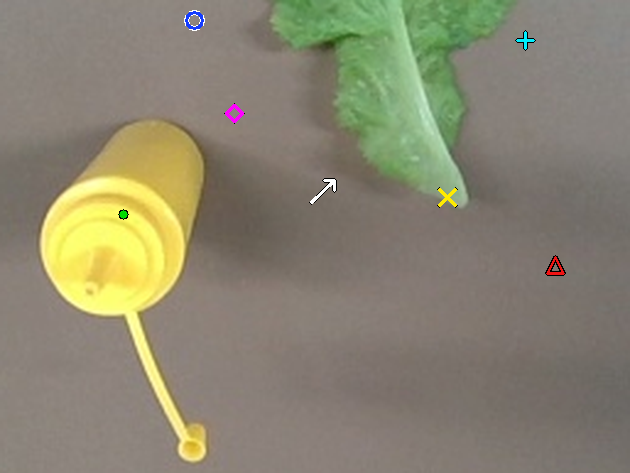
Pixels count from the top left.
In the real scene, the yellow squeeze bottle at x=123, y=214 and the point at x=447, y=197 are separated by 164 millimetres, point to point.
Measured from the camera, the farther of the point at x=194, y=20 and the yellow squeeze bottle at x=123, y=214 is the point at x=194, y=20.
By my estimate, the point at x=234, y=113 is 438 millimetres from the camera.
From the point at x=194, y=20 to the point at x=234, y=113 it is 45 millimetres.
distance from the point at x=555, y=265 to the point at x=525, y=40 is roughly 108 millimetres
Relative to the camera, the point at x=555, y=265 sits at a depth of 466 millimetres.
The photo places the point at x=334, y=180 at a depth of 449 millimetres.
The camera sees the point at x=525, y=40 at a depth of 436 millimetres.
